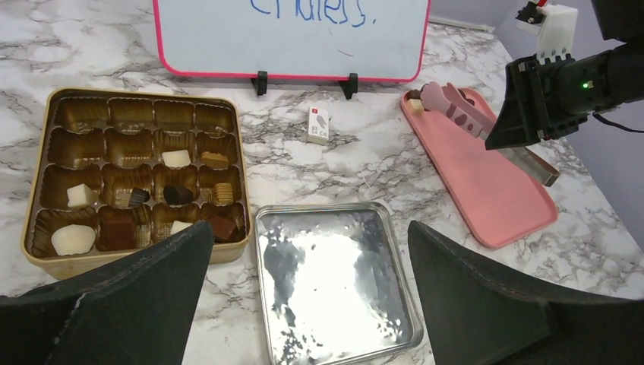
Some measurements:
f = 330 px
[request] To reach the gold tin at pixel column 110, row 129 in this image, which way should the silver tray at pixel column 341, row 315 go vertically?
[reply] Up
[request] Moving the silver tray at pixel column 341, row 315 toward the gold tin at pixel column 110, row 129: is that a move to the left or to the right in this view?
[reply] Left
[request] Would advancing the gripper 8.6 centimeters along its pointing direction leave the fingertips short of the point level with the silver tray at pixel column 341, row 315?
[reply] No
